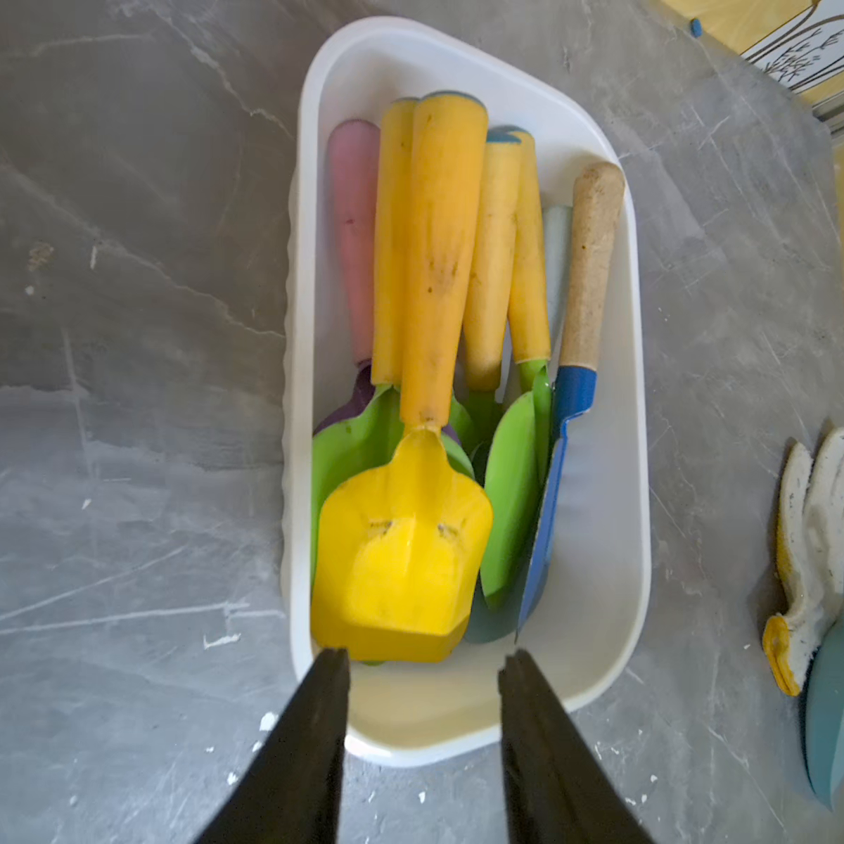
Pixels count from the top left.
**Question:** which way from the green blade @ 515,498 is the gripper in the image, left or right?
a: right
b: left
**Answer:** b

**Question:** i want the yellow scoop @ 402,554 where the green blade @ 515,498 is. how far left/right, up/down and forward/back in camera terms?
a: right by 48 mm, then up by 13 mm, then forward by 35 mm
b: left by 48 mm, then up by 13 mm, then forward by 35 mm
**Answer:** a

